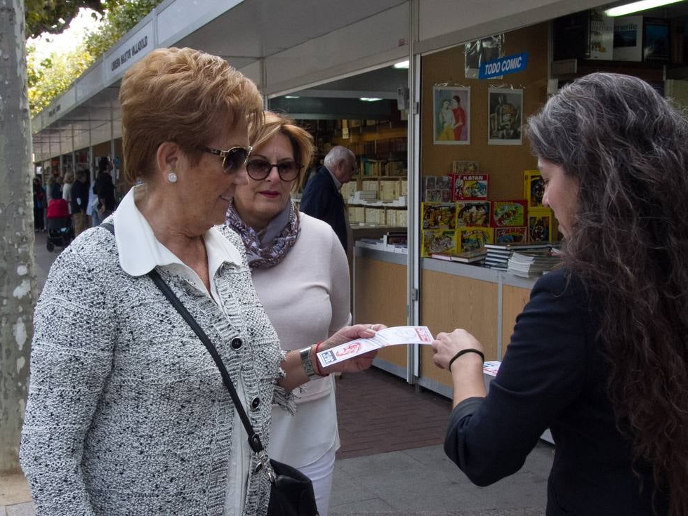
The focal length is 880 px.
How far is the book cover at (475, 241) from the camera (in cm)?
727.7
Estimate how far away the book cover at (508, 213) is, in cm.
733.6
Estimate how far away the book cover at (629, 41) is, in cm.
684.4
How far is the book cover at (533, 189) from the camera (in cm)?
735.9
